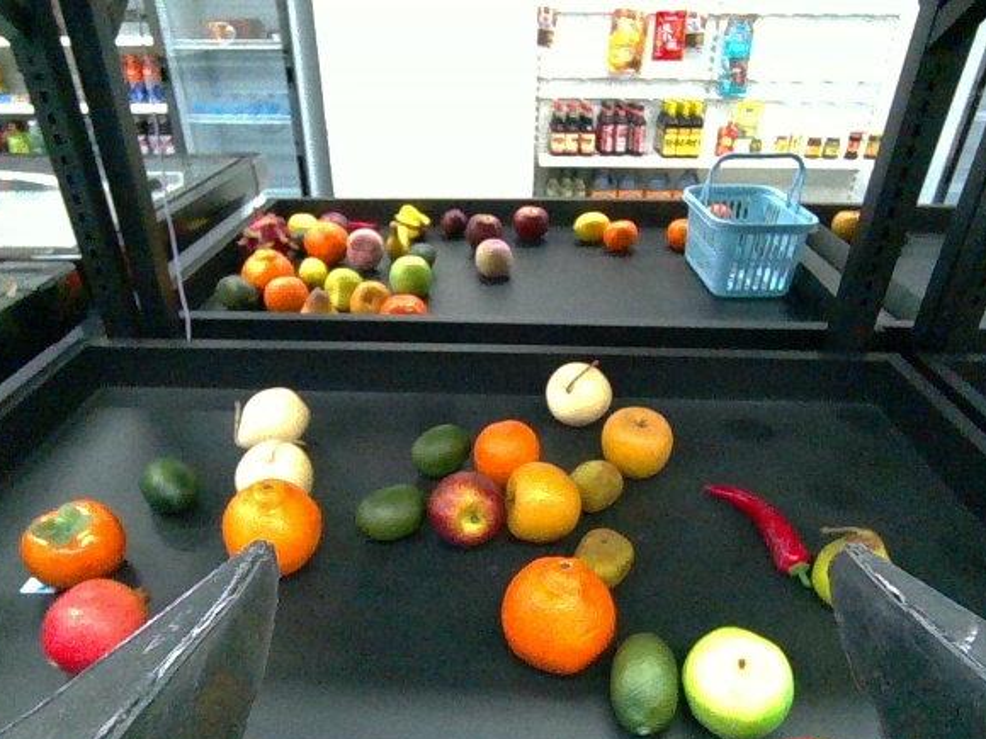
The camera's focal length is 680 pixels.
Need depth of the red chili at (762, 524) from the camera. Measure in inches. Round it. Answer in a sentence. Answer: The range from the camera to the red chili at (762, 524) is 29 inches.
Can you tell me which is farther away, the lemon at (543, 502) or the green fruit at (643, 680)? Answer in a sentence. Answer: When the lemon at (543, 502) and the green fruit at (643, 680) are compared by camera distance, the farther is the lemon.
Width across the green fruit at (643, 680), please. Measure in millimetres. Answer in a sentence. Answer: The real-world width of the green fruit at (643, 680) is close to 56 millimetres.
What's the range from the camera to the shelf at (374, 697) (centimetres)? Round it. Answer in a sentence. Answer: In camera coordinates, the shelf at (374, 697) has a depth of 57 centimetres.
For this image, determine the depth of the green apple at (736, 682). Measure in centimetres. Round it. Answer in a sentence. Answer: Seen from the camera, the green apple at (736, 682) lies at a depth of 53 centimetres.
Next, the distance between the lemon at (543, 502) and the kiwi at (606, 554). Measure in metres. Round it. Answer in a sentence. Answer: The distance of the lemon at (543, 502) from the kiwi at (606, 554) is about 0.09 metres.
